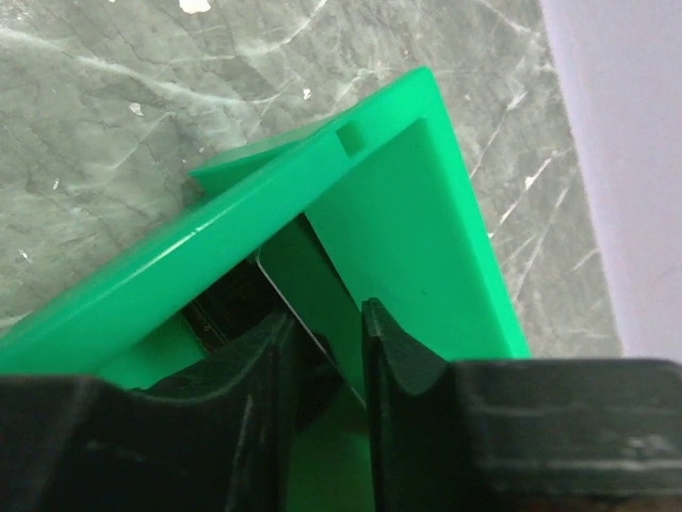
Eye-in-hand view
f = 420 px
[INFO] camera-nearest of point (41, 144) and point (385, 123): point (385, 123)
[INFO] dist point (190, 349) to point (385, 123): 9.5 cm
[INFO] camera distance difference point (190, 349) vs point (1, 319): 2.4 cm
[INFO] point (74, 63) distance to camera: 12.2 cm
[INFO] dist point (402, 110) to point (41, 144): 10.2 cm
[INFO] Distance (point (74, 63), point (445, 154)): 11.1 cm
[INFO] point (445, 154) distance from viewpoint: 11.0 cm
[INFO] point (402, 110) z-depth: 9.9 cm
